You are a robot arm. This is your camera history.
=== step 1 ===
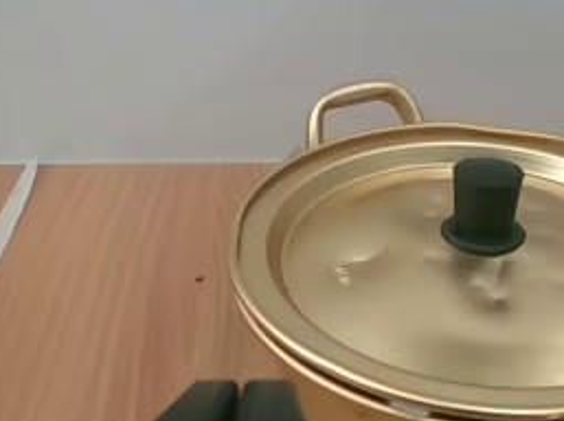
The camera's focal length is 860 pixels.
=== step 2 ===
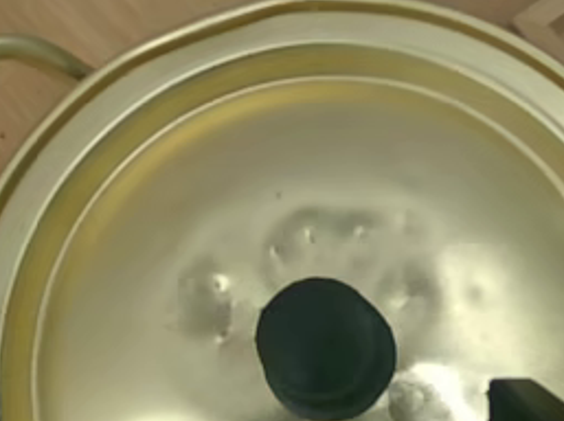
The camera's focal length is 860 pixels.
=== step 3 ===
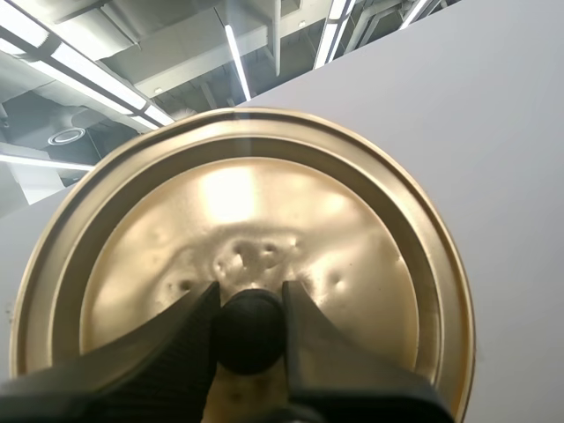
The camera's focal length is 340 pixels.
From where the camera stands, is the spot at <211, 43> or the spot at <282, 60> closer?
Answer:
spot at <211, 43>
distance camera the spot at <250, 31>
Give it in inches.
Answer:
90.6
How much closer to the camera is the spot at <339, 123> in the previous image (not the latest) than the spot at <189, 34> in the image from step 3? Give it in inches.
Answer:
72.7
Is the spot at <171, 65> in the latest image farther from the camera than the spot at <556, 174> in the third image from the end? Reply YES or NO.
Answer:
YES
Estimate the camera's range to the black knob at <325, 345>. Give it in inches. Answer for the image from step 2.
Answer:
6.3
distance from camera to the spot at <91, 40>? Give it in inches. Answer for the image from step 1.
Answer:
18.3
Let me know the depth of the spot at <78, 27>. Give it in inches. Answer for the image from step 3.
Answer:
63.9
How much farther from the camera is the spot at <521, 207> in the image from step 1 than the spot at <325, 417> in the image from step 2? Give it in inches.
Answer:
4.9
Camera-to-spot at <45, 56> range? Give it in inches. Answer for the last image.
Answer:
40.6
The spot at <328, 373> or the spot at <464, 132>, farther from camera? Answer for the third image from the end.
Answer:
spot at <464, 132>
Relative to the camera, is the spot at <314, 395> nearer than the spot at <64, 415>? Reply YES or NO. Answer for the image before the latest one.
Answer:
YES
